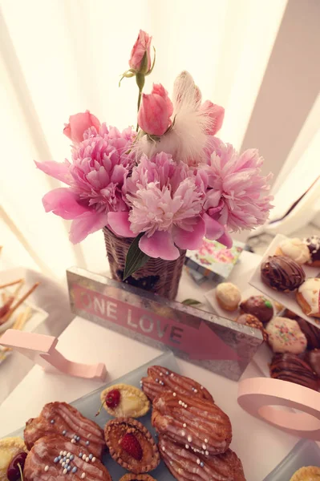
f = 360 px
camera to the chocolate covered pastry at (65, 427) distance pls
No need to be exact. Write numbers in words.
Fourteen inches.

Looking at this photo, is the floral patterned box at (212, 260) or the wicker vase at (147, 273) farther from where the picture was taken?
The floral patterned box.

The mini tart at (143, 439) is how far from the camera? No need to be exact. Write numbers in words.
Fourteen inches.

